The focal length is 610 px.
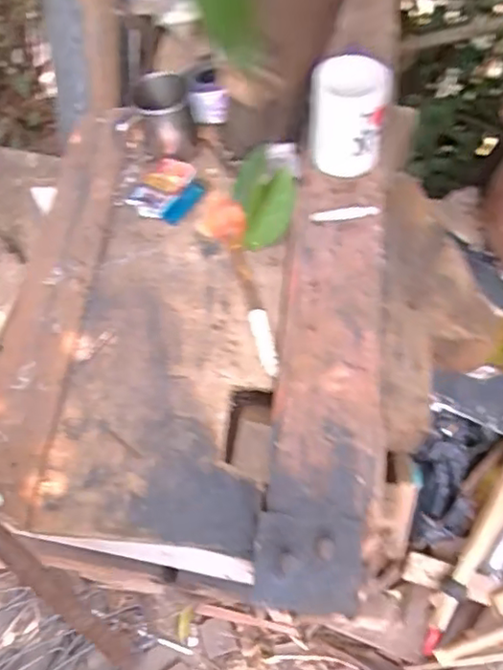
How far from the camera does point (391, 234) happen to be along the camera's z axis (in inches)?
30.66

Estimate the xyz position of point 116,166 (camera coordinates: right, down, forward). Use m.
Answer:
(-0.184, -0.213, 0.944)

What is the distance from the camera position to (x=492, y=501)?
0.97 metres

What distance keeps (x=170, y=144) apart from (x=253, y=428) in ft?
1.55

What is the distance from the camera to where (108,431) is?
2.252ft

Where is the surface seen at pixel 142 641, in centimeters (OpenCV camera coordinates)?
(-23.8, 66.0, 120.0)

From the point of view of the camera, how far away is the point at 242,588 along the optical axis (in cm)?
69.1

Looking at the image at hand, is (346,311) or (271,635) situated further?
(271,635)

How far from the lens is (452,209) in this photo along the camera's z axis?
1.19m

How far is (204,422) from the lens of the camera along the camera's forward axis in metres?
0.69

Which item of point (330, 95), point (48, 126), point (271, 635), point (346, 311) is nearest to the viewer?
point (346, 311)

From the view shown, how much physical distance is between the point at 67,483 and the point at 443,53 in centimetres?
124.8

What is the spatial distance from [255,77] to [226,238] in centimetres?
18.6

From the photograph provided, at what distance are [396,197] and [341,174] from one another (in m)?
0.07

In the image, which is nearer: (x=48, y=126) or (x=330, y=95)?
(x=330, y=95)

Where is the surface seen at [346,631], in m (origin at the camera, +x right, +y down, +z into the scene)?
(0.190, 0.587, 1.100)

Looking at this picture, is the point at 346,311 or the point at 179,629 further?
the point at 179,629

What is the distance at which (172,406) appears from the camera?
2.282ft

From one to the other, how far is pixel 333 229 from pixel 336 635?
0.78m

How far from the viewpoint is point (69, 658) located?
1166 millimetres

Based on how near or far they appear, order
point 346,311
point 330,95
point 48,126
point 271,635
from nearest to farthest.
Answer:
1. point 346,311
2. point 330,95
3. point 271,635
4. point 48,126

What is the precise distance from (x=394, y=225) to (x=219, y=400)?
0.30 metres

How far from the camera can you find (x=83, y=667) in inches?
45.76
